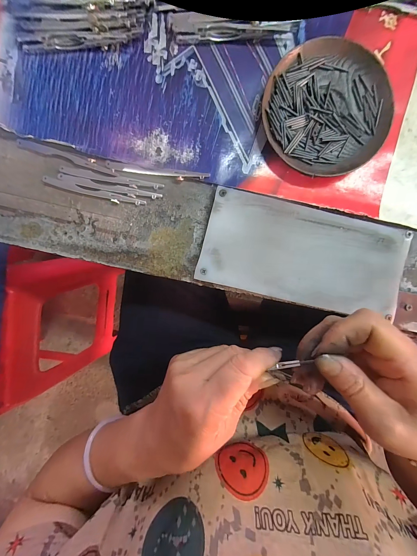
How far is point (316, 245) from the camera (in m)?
0.236
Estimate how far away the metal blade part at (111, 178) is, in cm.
23.8
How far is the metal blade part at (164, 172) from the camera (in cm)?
23.8
